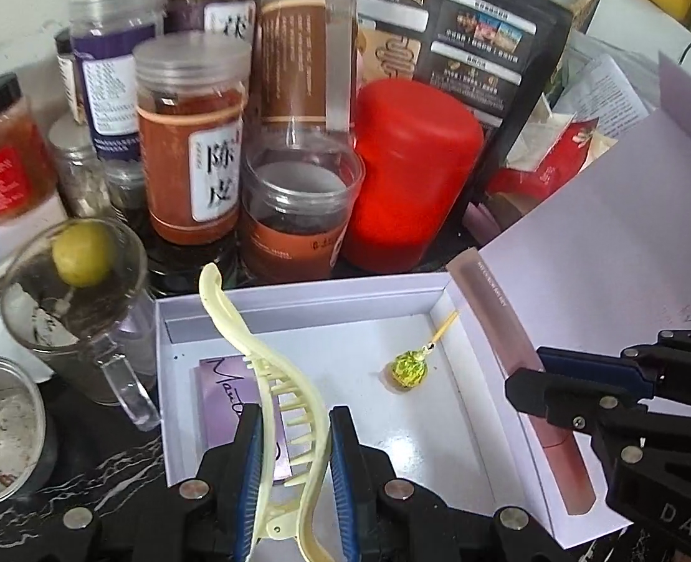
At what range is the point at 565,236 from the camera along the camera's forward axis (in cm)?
23.3

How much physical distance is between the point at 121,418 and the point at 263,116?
21.9 cm

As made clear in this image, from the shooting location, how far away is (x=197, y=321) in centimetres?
24.3

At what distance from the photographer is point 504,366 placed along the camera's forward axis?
0.144 metres

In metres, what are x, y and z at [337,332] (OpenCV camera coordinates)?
(-0.006, 0.040, 0.296)

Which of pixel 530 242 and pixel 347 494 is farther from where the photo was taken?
pixel 530 242

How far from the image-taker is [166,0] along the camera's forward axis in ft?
0.510

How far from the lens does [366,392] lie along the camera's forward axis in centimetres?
27.2

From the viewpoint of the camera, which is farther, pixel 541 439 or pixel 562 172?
pixel 562 172

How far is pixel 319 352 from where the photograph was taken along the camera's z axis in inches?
11.11

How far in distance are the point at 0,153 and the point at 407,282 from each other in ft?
1.042

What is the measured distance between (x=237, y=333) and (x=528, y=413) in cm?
11.3

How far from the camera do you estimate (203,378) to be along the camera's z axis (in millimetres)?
233

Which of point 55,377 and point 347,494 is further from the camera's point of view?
point 55,377

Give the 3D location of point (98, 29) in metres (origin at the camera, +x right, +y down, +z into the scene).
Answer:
(-0.122, -0.139, 0.138)

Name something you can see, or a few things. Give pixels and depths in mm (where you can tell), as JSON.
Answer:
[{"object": "red canister", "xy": [410, 168], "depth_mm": 255}, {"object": "long cream hair clip", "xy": [276, 394]}, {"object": "black pouch", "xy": [456, 32], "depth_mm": 276}, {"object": "open lilac box", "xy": [442, 456], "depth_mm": 255}]

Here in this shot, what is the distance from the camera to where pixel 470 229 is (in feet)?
1.363

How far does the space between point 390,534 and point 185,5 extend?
0.811 ft
